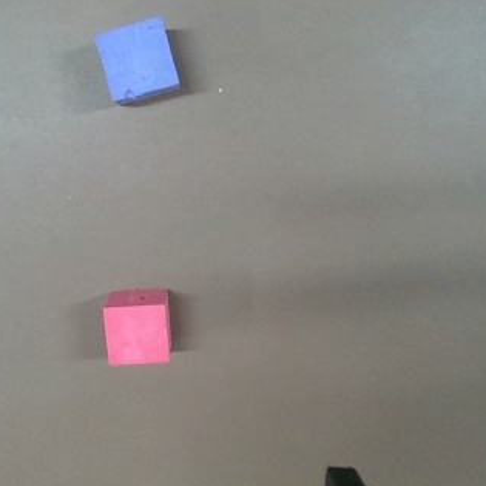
Facing the same way as the lens, would the red-pink cube seen at (138, 326) be off to your right or left?
left
Which way, left or right, should the robot turn its wrist to bring the red-pink cube seen at (138, 326) to the middle of the picture?
left
